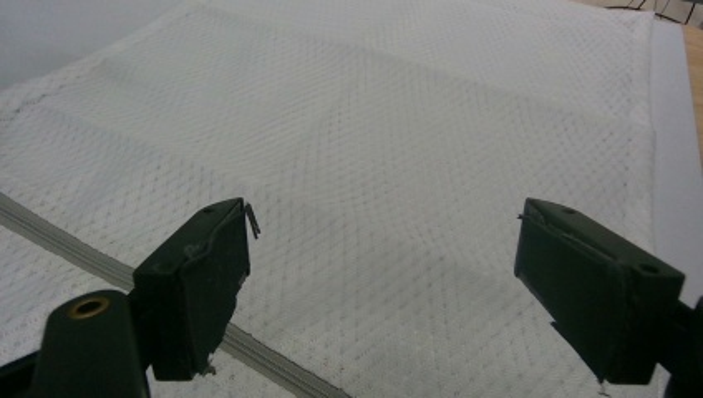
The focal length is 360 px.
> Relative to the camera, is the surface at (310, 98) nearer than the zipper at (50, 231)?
no
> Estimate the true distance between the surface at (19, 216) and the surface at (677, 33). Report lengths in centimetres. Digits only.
52.6
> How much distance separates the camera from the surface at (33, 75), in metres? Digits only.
0.260
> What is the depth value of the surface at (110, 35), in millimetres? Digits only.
297
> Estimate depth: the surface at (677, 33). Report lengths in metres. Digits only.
0.337
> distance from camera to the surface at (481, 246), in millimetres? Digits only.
184
